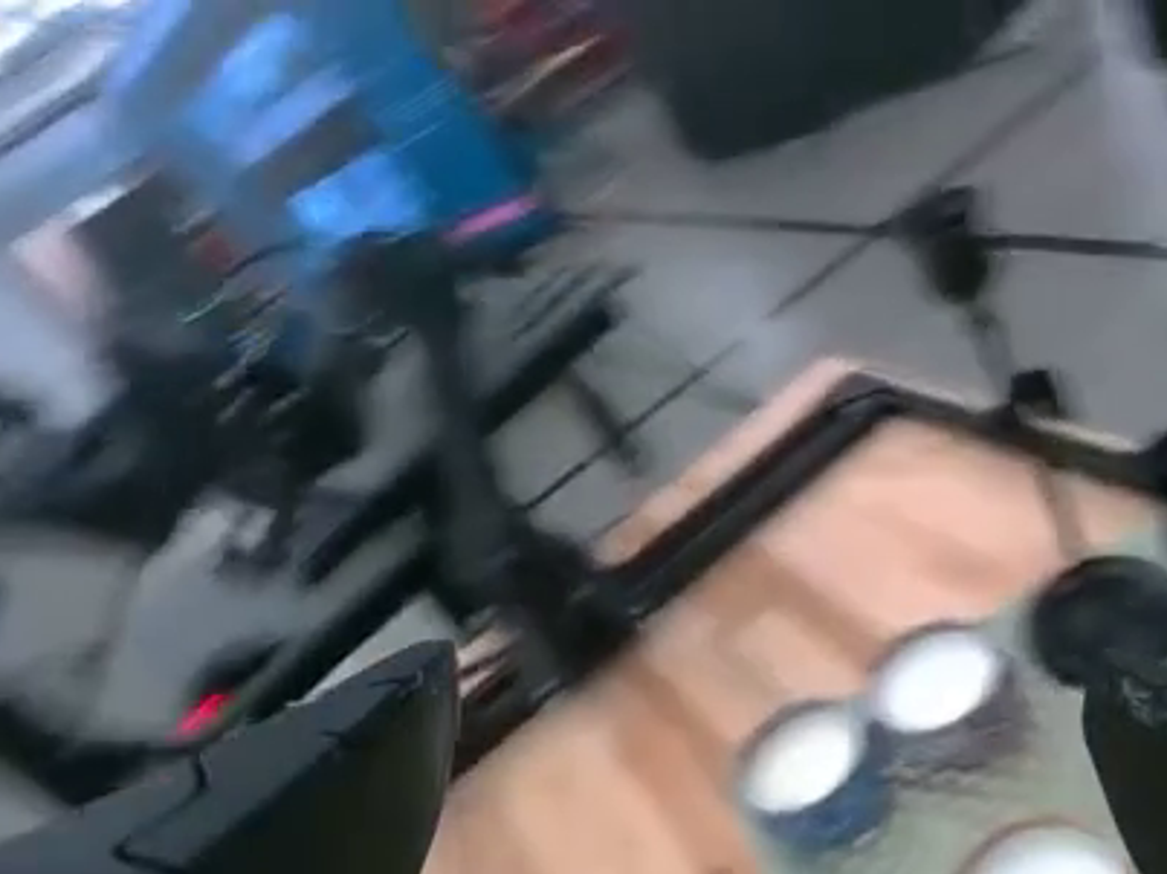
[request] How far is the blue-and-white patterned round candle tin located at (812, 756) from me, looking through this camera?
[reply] I'd estimate 39.2 cm.
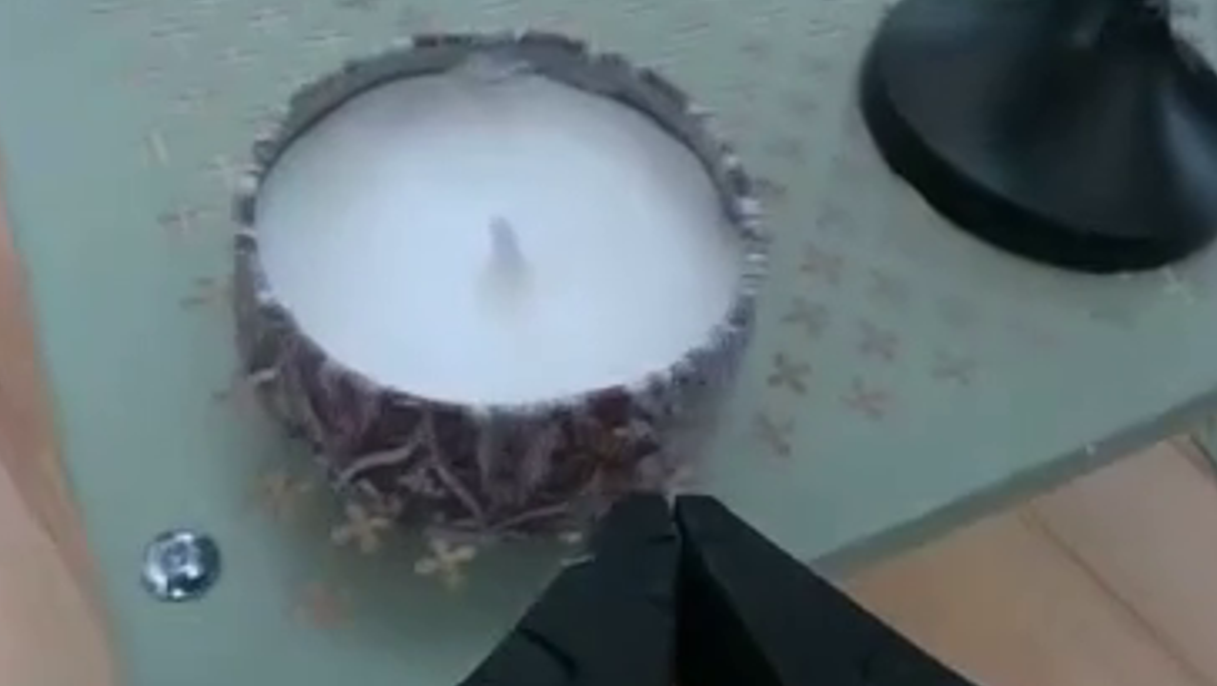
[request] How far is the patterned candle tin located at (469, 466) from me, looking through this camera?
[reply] I'd estimate 11.9 cm.
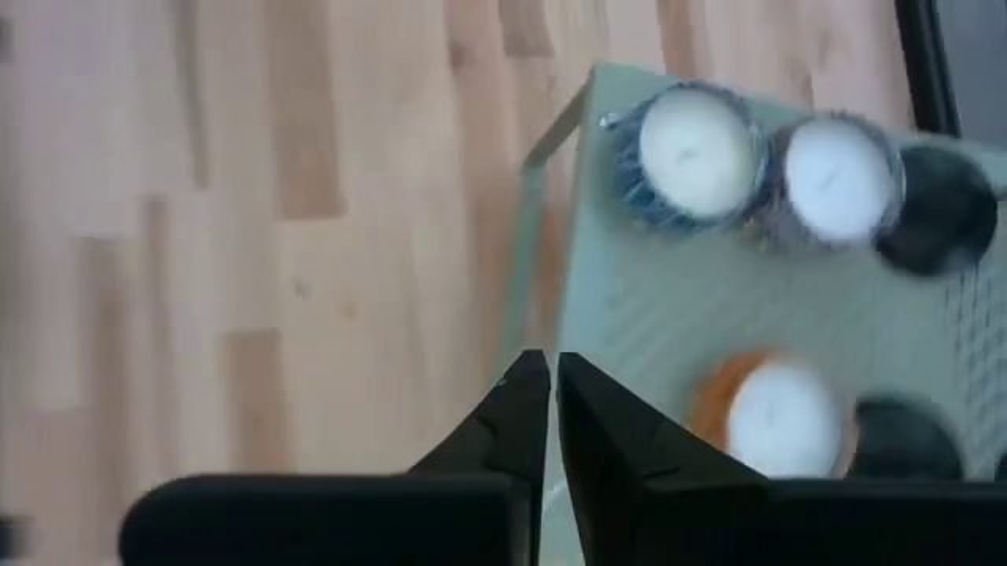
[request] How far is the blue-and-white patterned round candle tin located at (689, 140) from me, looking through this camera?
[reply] I'd estimate 21.4 cm.
